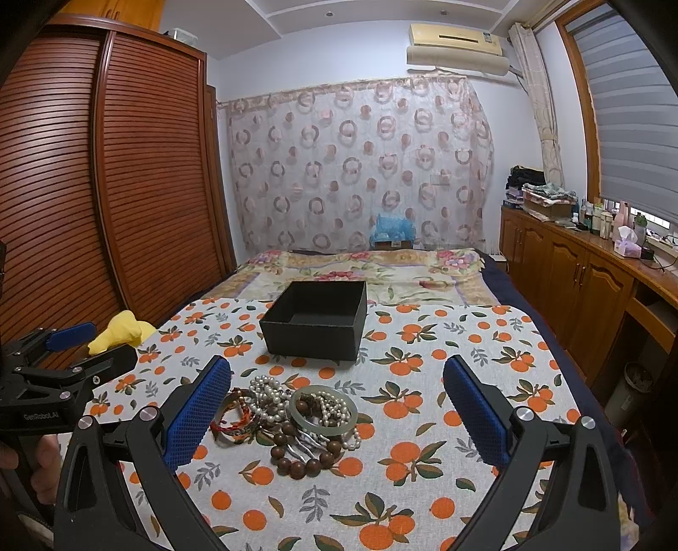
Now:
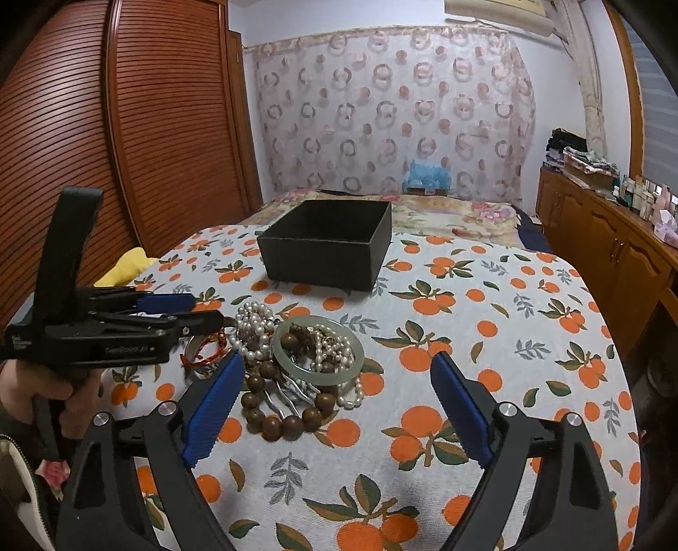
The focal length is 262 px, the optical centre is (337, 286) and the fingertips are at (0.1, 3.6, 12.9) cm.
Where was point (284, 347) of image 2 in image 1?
[299, 411]
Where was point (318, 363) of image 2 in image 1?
[325, 420]
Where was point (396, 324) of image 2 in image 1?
[378, 385]
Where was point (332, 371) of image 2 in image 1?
[336, 425]
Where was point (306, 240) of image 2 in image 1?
[301, 325]
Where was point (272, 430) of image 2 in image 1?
[299, 471]
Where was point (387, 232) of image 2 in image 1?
[364, 307]
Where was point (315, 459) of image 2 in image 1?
[333, 487]
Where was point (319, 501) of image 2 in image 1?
[341, 514]
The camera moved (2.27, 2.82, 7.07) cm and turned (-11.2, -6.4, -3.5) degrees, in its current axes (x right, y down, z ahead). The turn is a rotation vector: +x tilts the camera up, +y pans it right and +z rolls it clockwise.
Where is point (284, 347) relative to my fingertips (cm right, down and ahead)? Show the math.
In image 1: (299, 411)
Lens distortion: too large to triangulate
Depth by eye ≈ 19.2 cm
Right of the camera ≈ -4.1 cm
Down from the camera ≈ 4.7 cm
From the fingertips = (right, down, depth) − fingertips = (-4.1, 4.7, 19.2) − (0.1, 3.6, 12.9) = (-4.2, 1.1, 6.3) cm
Between the fingers? no
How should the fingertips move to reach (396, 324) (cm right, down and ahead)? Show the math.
In image 1: (378, 385)
Lens distortion: too large to triangulate
Depth by eye ≈ 22.9 cm
Right of the camera = (x − centre x) × depth / focal length = (396 − 337) × 22.9 / 262 = 5.2 cm
Down from the camera = (y − centre y) × depth / focal length = (324 − 286) × 22.9 / 262 = 3.3 cm
From the fingertips = (right, down, depth) − fingertips = (5.2, 3.3, 22.9) − (0.1, 3.6, 12.9) = (5.1, -0.3, 10.0) cm
Between the fingers? no
